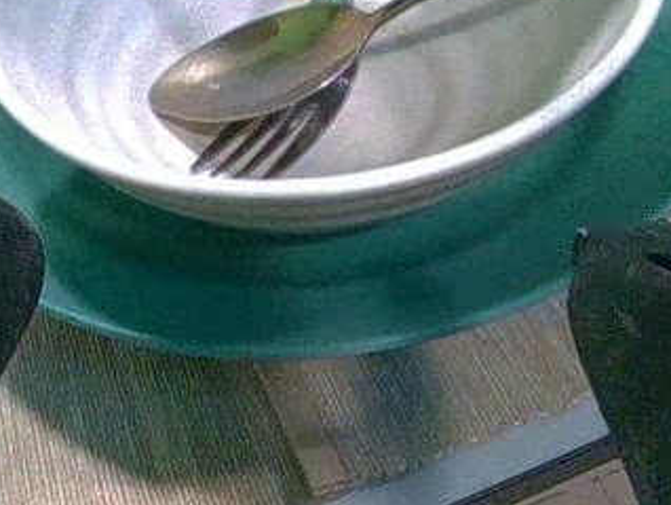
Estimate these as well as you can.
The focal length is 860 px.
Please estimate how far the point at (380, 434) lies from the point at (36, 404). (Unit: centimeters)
7.8 cm.

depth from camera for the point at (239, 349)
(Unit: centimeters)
16.4 cm.

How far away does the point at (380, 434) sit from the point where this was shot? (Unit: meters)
0.188 m.

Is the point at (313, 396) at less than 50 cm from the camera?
Yes.

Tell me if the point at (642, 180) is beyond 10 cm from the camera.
Yes.

